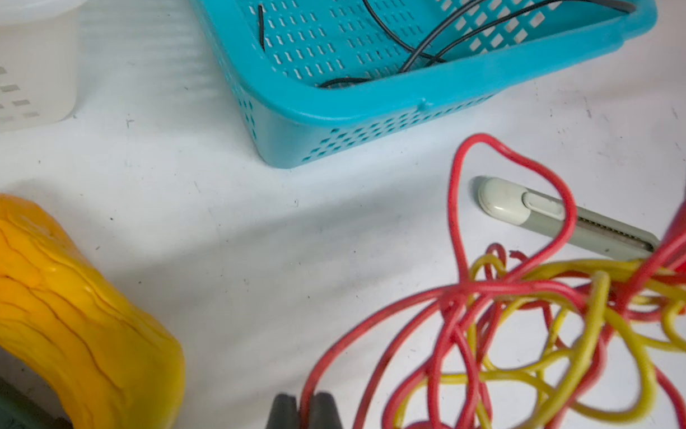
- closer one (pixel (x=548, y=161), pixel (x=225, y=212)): pixel (x=225, y=212)
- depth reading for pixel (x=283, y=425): 8 cm
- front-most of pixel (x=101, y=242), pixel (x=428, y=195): pixel (x=101, y=242)
